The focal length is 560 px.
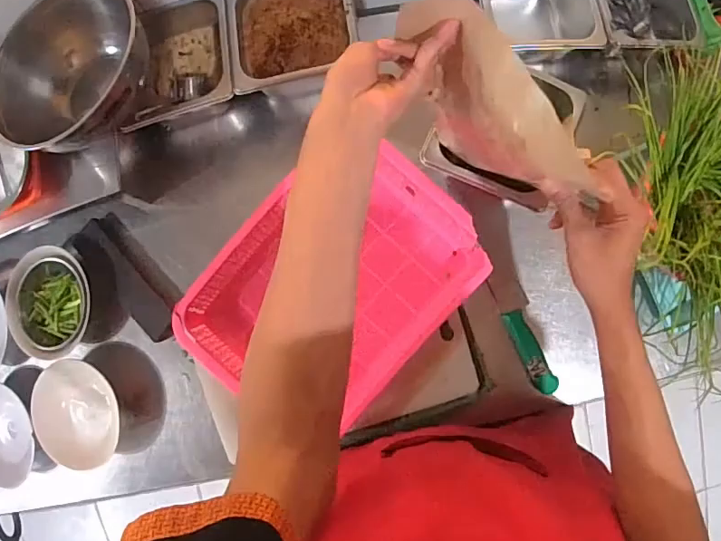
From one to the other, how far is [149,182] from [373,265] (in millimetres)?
340

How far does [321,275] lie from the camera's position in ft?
1.356

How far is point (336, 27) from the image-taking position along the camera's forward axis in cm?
67.2

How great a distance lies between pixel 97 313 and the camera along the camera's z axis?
0.746m

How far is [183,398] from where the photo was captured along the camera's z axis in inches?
28.93

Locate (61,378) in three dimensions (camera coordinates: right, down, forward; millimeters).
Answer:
(-430, 131, 701)

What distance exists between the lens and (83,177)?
2.422 ft

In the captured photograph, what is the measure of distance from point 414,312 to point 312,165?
0.319 metres

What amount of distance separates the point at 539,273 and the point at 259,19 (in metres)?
0.513

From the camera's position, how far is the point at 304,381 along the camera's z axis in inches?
15.47

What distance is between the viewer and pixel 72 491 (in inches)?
29.50

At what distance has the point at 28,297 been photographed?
71.5 centimetres

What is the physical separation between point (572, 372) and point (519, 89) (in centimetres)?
43.4

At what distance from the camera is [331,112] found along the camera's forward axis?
43.7 centimetres

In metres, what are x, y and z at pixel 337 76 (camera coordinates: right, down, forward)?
(-0.023, -0.162, 0.446)

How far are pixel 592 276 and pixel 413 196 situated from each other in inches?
11.56

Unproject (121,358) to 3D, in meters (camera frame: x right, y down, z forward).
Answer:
(-0.368, 0.118, 0.790)

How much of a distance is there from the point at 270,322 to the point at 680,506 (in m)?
0.363
